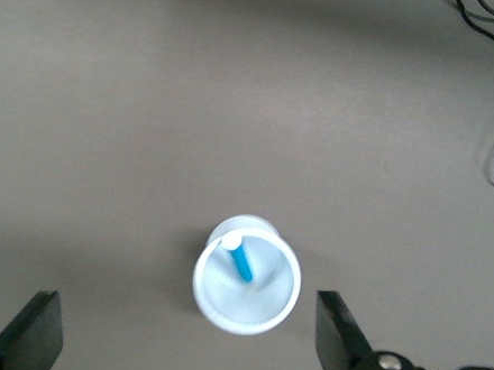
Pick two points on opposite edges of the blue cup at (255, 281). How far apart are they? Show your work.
Actual size ≈ 9.1 cm
Opposite edges: (201, 253), (295, 302)
Apparent size = √((295 − 201)² + (302 − 253)²) = 106 px
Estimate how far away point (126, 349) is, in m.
0.471
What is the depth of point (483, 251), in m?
0.463
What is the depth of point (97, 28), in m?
0.469
